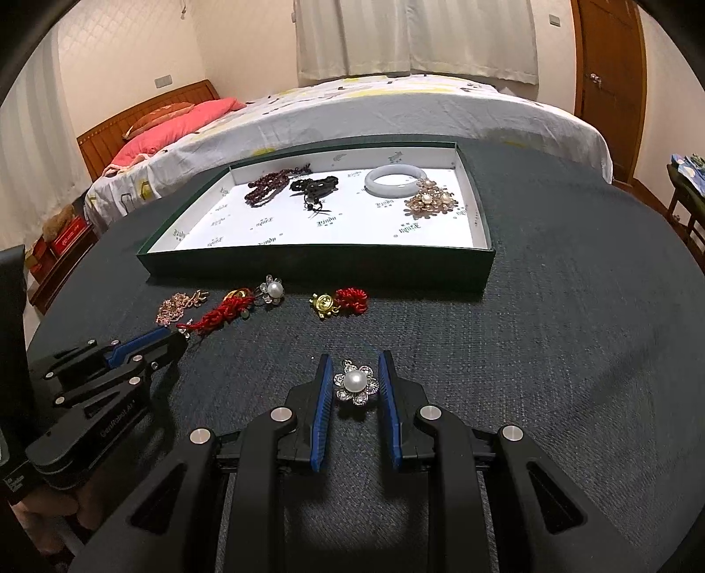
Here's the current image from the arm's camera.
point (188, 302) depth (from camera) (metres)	0.20
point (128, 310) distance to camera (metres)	0.21
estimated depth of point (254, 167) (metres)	0.34
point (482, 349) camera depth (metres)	0.14
